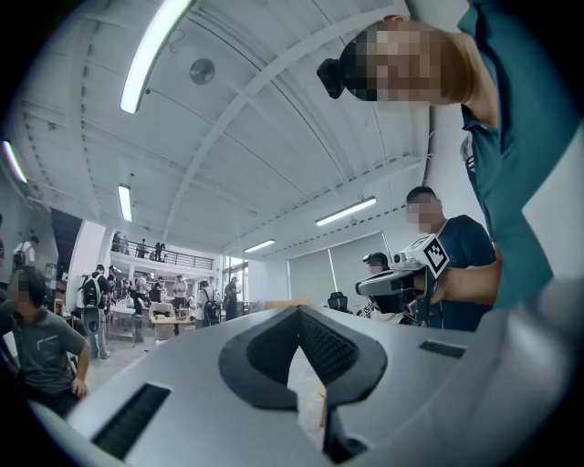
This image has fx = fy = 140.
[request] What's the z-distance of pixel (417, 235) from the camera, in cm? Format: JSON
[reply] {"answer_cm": 284.3}
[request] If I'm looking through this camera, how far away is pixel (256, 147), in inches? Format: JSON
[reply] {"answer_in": 56.4}
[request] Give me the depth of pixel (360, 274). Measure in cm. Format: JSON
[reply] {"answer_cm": 363.6}
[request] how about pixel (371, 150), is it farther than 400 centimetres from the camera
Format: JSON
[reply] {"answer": false}
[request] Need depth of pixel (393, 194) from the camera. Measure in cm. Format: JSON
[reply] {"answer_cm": 250.4}
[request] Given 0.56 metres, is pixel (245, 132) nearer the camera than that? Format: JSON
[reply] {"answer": false}
